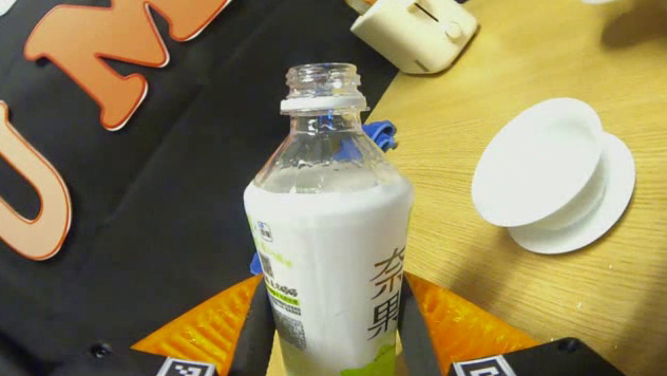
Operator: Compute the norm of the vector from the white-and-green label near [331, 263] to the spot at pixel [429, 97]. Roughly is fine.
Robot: 48 centimeters.
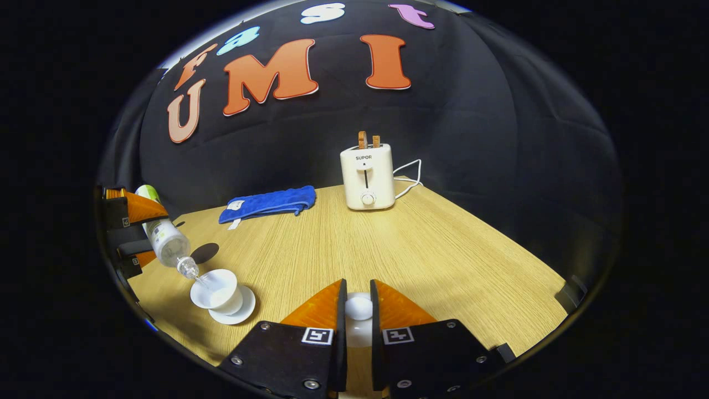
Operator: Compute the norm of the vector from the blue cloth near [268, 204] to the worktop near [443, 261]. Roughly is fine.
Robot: 51 centimeters.
